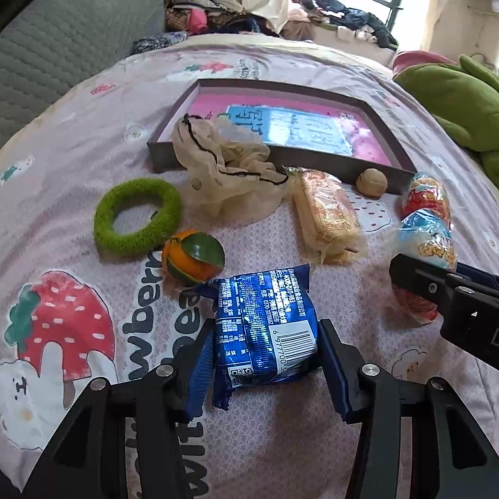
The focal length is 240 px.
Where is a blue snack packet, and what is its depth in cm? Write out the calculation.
Location: (264, 312)
Edge pixels: (251, 273), (268, 384)
Span in pixels = √((268 − 251)² + (384 − 273)²) = 112 px
True span ≈ 5.4 cm
Depth = focal length × true span / span in pixels = 240 × 5.4 / 112 = 11.6 cm
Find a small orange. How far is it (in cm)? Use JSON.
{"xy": [194, 271], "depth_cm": 13.8}
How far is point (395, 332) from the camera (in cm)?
14.2
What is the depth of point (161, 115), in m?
0.267
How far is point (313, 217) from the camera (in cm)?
15.8
